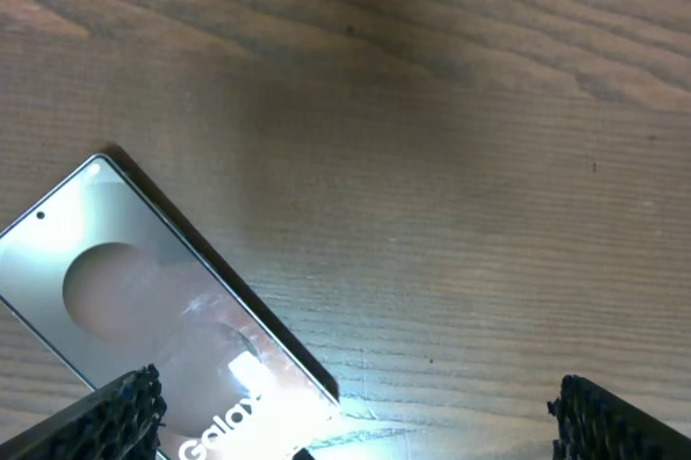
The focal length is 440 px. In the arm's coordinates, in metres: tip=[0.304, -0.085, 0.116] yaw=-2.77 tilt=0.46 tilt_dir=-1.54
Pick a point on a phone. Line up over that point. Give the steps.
Phone: at (103, 270)
Spot straight below the gripper: (325, 307)
Gap right in the image ≈ -0.100 m
Gap up in the image ≈ 0.020 m
Image right, in the arm's axes = (cos(yaw), sin(yaw)) = (cos(-2.77), sin(-2.77)) = (-0.932, -0.363)
Image up, in the arm's axes = (-sin(yaw), cos(yaw)) = (0.363, -0.932)
Move = gap right × image right + gap up × image up = -0.100 × (-0.932, -0.363) + 0.020 × (0.363, -0.932) = (0.100, 0.018) m
New position = tip + move = (0.304, -0.085) + (0.100, 0.018) = (0.404, -0.067) m
Distance to move = √(0.100² + 0.018²) = 0.102 m
Lined up before moving (within 0.02 m)? 0.102 ≥ 0.02, so no
